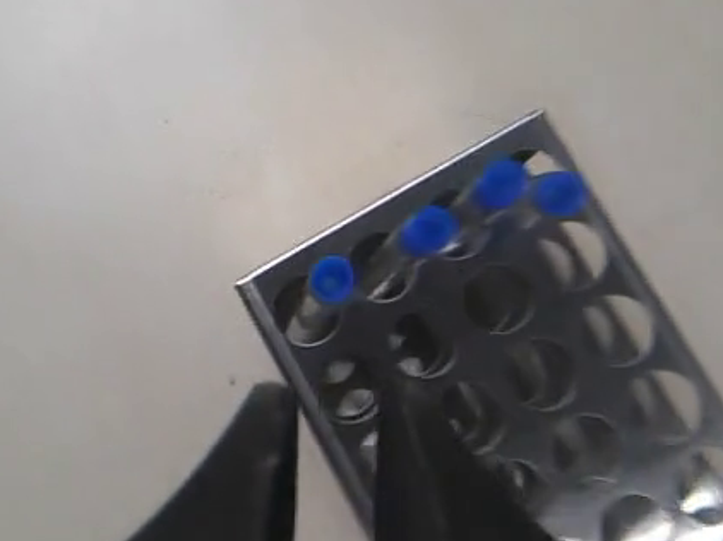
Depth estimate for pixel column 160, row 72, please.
I'd estimate 13.8 inches.
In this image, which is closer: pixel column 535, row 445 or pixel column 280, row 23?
Pretty sure it's pixel column 535, row 445.
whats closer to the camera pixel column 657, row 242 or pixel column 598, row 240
Pixel column 598, row 240 is the nearer one.
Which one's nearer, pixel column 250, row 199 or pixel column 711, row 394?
The closer one is pixel column 711, row 394.
